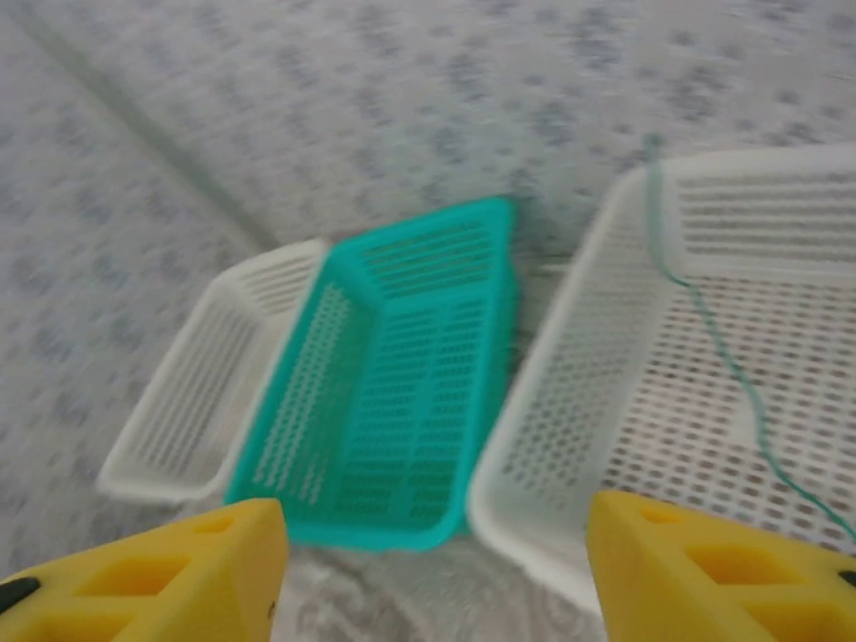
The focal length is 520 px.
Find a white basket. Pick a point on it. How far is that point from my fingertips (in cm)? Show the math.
Where the fingertips would meet: pixel (435, 519), depth: about 9.3 cm
White basket: pixel (174, 454), depth: about 70.3 cm
Ahead = object depth - fingertip depth = 70.3 - 9.3 = 61.0 cm
Right of the fingertips: about -34.7 cm
Down from the fingertips: about 14.4 cm
Straight-line distance = sqrt(ahead^2 + right^2 + down^2) = sqrt(61.0^2 + (-34.7)^2 + 14.4^2) = 71.6 cm
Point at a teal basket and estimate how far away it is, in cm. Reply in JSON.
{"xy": [384, 395], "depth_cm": 60.9}
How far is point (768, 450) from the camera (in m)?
0.371
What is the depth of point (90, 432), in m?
0.683
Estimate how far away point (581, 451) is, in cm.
42.3
